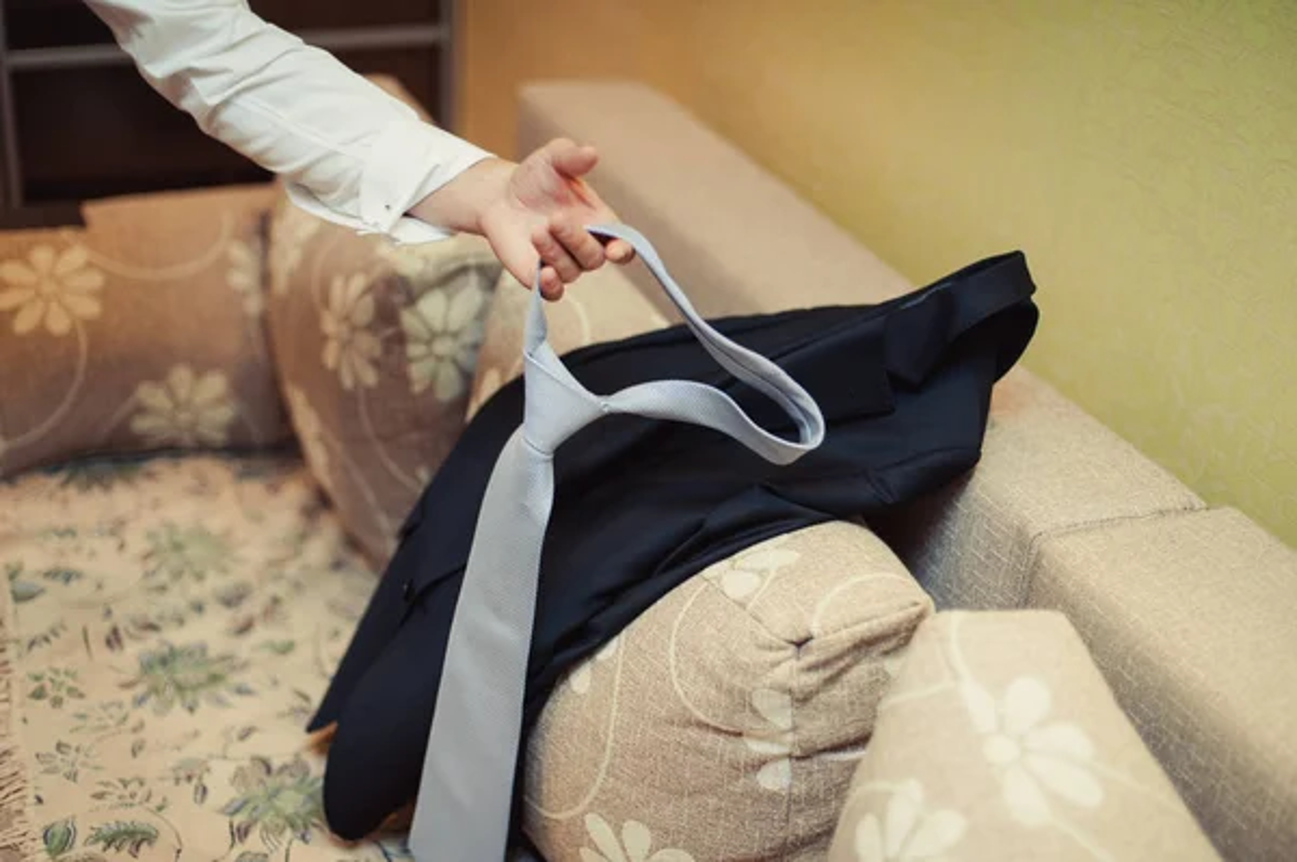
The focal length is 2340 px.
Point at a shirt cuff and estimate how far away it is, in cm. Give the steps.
Location: (398, 182)
Edge pixels: (325, 219), (470, 143)
Size in pixels = sqrt((470 - 325)^2 + (219 - 143)^2) = 164 px
Actual size ≈ 13.1 cm
Distance from the camera = focal length * actual size / size in pixels = 2340 * 13.1 / 164 = 186.9 cm
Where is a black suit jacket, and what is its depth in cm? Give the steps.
Location: (669, 500)
Edge pixels: (312, 726), (1032, 286)
Size in pixels = sqrt((1032 - 312)^2 + (726 - 286)^2) = 844 px
Actual size ≈ 62.6 cm
Distance from the camera = focal length * actual size / size in pixels = 2340 * 62.6 / 844 = 173.6 cm
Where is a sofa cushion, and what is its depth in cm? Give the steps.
Location: (377, 357)
Edge pixels: (372, 76), (381, 564)
Size in pixels = sqrt((381 - 372)^2 + (564 - 76)^2) = 488 px
Actual size ≈ 44.6 cm
Distance from the camera = focal length * actual size / size in pixels = 2340 * 44.6 / 488 = 213.9 cm
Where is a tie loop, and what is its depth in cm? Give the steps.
Location: (662, 396)
Edge pixels: (524, 351), (822, 415)
Size in pixels = sqrt((822 - 524)^2 + (415 - 351)^2) = 305 px
Actual size ≈ 21.7 cm
Distance from the camera = focal length * actual size / size in pixels = 2340 * 21.7 / 305 = 166.5 cm
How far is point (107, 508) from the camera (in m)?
2.22
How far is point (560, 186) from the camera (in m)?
1.79
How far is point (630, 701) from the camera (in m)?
1.66
